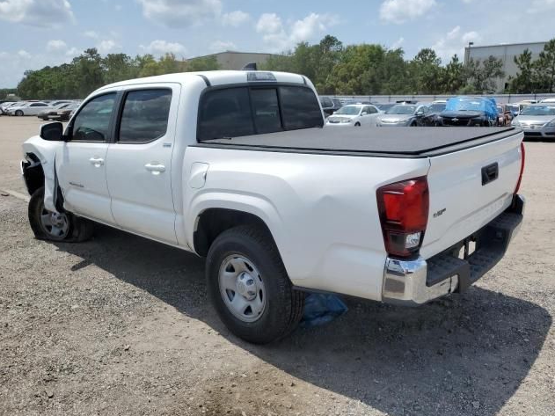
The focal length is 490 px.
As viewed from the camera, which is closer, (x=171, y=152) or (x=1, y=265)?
(x=171, y=152)

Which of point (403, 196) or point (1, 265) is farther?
point (1, 265)

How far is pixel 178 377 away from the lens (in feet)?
10.6

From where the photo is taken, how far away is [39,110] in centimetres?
5089

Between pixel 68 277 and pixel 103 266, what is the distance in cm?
39

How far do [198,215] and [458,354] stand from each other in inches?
83.4

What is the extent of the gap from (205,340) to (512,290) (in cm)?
279

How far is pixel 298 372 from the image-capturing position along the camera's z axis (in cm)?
326

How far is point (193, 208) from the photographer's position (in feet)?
12.0

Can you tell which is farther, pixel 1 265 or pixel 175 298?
pixel 1 265

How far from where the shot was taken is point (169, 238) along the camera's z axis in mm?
4097

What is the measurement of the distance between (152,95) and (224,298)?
1893 mm

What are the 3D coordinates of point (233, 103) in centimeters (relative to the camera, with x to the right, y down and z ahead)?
(-38, -91, 423)

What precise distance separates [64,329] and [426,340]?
2822mm

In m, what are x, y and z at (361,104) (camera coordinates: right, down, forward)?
(4.26, -5.24, 24.59)

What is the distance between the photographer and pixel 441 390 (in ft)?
9.88

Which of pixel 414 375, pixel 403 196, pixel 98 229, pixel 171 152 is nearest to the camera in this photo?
pixel 403 196

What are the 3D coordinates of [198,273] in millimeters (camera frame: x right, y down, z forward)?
(-820, 674, 5042)

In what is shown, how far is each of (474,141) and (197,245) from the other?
2.17 m

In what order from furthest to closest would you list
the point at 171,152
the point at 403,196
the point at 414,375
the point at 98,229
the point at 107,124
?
1. the point at 98,229
2. the point at 107,124
3. the point at 171,152
4. the point at 414,375
5. the point at 403,196

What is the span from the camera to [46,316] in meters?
4.12

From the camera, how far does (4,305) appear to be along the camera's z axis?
4.33 m

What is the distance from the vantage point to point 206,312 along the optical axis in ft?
13.6
